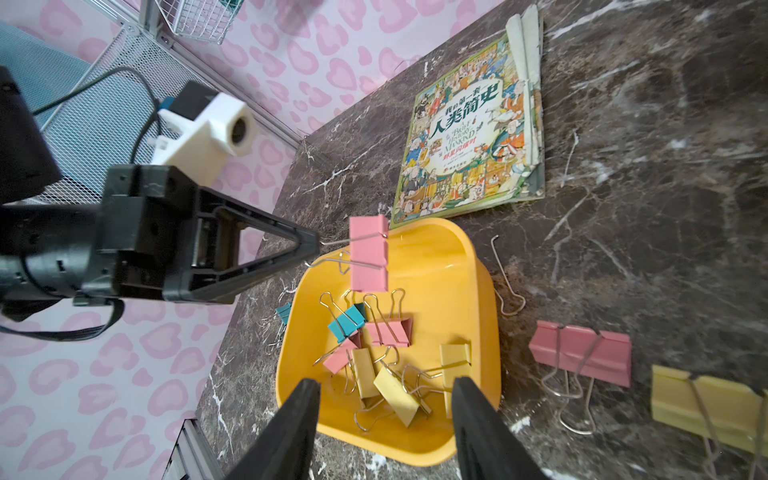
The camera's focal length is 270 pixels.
gripper aperture needed for the pink binder clip? Round it.
Answer: 1 in
What depth would a depth sensor at the camera report for the picture book?
A: 13 in
B: 22 in
C: 39 in
Answer: A
How far is the pink binder clip from me, looking through this camera?
A: 11 in
B: 8 in
C: 16 in
D: 5 in
Answer: B
The picture book located at (469,137) is how far from the pink binder clip located at (368,253)?
A: 4 in
B: 12 in
C: 5 in
D: 8 in
Answer: D
